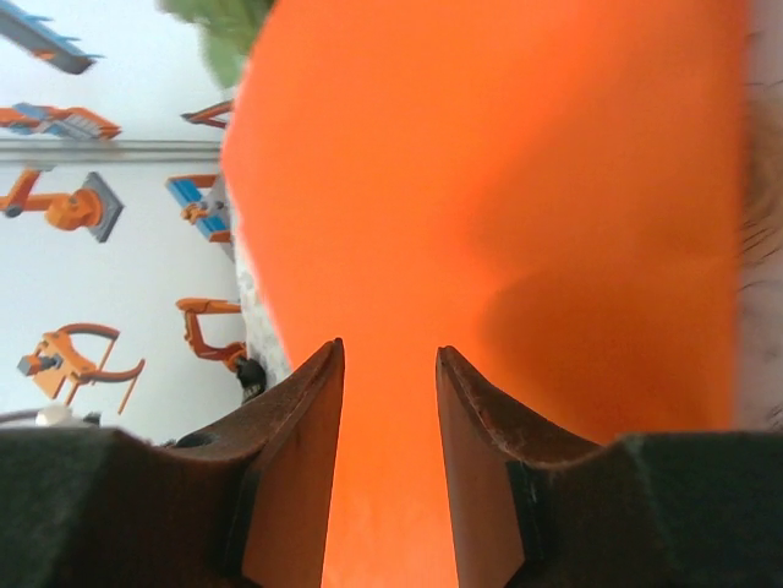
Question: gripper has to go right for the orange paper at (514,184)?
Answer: yes

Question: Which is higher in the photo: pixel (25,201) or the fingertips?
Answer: pixel (25,201)

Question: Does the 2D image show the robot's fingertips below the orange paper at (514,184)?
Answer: yes

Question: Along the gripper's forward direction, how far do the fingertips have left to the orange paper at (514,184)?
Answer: 4.7 cm

